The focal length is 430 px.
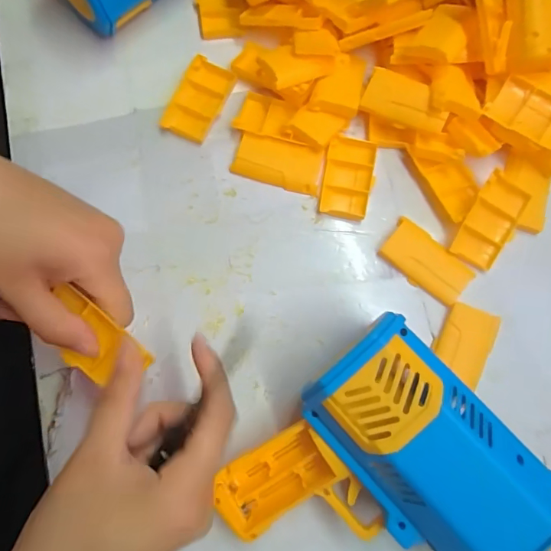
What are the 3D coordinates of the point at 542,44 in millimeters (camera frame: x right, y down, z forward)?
(179, -155, 288)

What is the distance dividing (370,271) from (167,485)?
0.641 feet

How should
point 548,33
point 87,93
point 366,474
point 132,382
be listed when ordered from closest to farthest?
point 132,382 → point 366,474 → point 548,33 → point 87,93

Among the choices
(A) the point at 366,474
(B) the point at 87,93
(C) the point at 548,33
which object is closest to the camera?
(A) the point at 366,474

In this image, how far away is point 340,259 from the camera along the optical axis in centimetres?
31.3

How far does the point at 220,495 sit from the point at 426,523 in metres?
0.115

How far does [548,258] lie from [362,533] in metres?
0.236

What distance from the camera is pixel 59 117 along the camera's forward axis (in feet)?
1.099

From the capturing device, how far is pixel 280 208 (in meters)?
0.320

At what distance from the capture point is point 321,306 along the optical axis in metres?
0.306

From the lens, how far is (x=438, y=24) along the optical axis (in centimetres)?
31.9

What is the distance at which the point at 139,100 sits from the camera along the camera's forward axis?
33.9 cm

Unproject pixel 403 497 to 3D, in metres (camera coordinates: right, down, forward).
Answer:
(0.066, 0.114, 0.221)

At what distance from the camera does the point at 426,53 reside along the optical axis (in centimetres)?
30.6

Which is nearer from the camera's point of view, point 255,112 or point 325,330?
point 325,330

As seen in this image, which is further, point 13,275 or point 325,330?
point 325,330

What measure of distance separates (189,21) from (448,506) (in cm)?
39.1

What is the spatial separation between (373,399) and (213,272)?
146mm

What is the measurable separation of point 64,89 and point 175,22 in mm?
107

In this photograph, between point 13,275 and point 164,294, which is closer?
point 13,275

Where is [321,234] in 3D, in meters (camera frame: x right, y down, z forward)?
(0.034, -0.030, 0.317)

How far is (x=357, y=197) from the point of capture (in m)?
0.317

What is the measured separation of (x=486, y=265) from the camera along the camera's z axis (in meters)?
0.311
